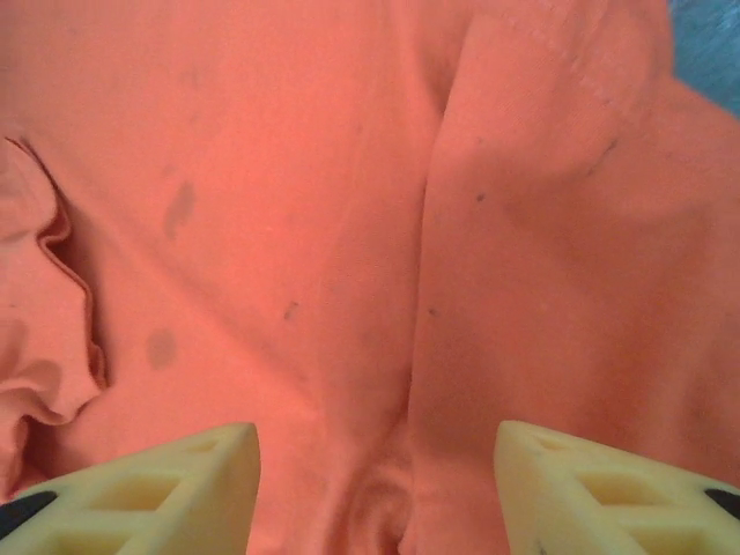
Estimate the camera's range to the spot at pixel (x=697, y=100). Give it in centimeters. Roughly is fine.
approximately 11 cm
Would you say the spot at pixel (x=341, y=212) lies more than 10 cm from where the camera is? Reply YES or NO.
YES
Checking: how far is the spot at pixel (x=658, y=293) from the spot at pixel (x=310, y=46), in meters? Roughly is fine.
approximately 0.14 m
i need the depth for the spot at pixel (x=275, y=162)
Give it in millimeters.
approximately 171 mm
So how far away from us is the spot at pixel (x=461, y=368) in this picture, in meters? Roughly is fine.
approximately 0.12 m
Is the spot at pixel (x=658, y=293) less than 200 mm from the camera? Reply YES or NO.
YES
